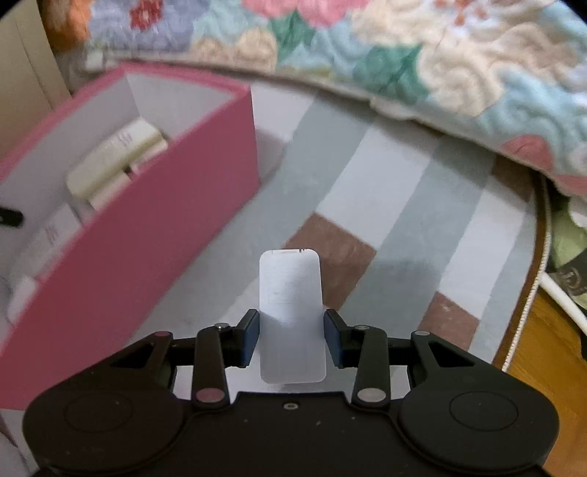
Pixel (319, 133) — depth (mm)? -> It's about 260 mm away.
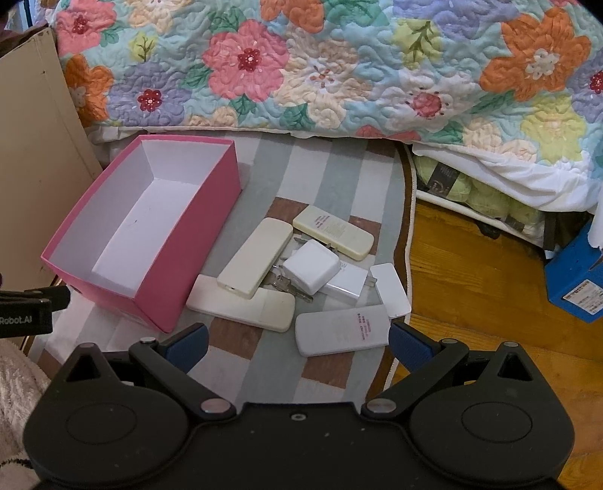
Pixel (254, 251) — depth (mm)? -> It's about 398 mm away.
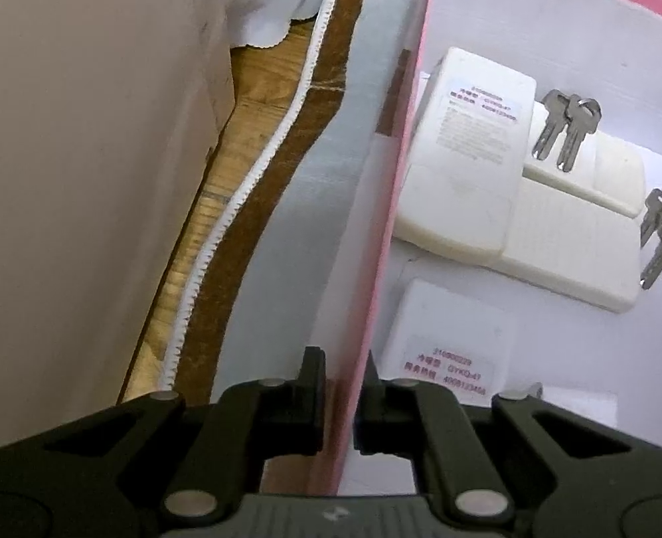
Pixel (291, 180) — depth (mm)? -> It's about 249 mm away.
